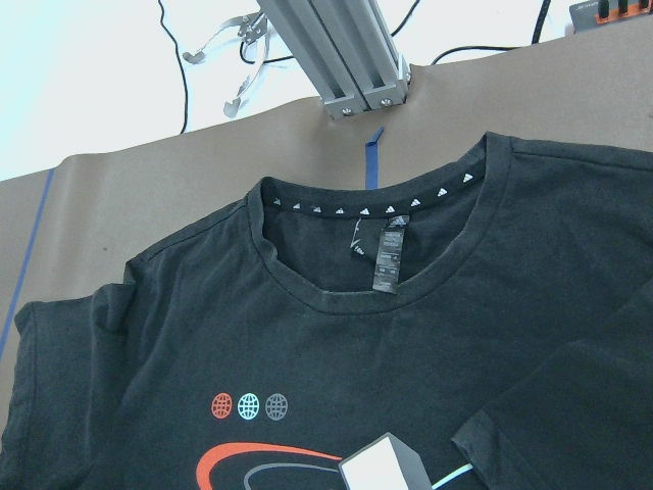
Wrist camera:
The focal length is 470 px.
Question: How far off is the spot at pixel (422, 223) from whoever took this picture? I need it in cm.
Answer: 33.1 centimetres

Question: I'd like to know the distance between the spot at pixel (478, 283) and the spot at pixel (221, 177). I need it in cm.
Answer: 25.0 centimetres

Question: Does the camera see the spot at pixel (478, 283) at a greater distance than the spot at pixel (57, 52)? Return a boolean.
Answer: False

Question: Can you tell if the spot at pixel (542, 282) is closer to the camera than the spot at pixel (96, 350)? Return a boolean.
Answer: True

Question: Measure the straight-line distance from the spot at pixel (542, 282) to the spot at pixel (422, 223). I need it in cm.
Answer: 8.6 centimetres

Question: What's the depth of the spot at pixel (221, 177) in this frame? I need it in cm.
Answer: 43.3 centimetres

